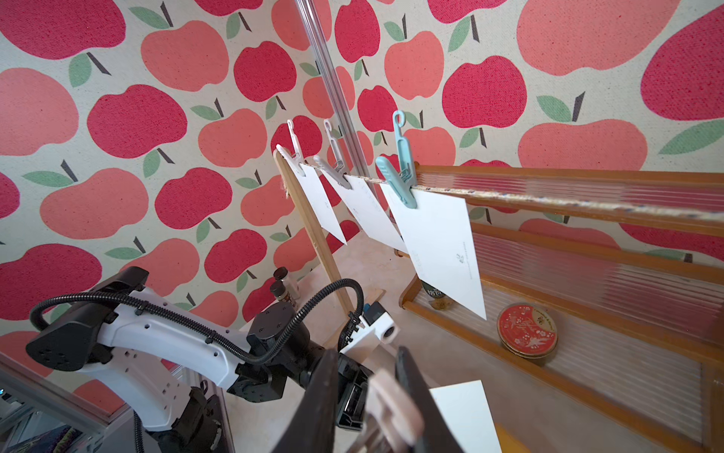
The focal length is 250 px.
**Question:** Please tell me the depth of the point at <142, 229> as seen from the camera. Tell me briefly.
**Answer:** Roughly 66.6 cm from the viewpoint.

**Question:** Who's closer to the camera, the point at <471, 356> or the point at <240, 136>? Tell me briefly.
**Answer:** The point at <471, 356>, by the look of it.

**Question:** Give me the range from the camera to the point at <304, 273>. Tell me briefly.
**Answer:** Its depth is about 99.2 cm.

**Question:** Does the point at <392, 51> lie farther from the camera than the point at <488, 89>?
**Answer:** Yes

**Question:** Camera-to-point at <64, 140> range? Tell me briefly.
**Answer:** It's about 55.3 cm away.

